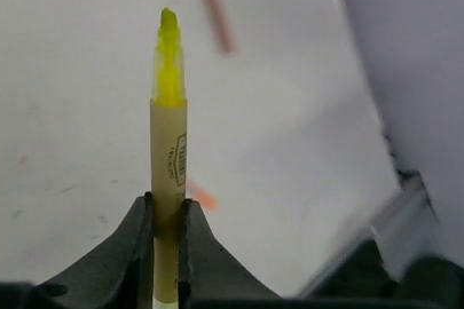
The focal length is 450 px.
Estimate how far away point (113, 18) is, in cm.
39.7
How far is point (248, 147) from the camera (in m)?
0.48
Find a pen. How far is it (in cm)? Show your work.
Position in the image: (170, 94)
Opposite edges: (151, 159), (186, 159)
Size in the image = 186 - 151 = 35 px
Physical size: about 1.0 cm
Distance from the camera = focal length * physical size / size in the image = 450 * 1.0 / 35 = 12.9 cm
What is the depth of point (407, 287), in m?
0.44
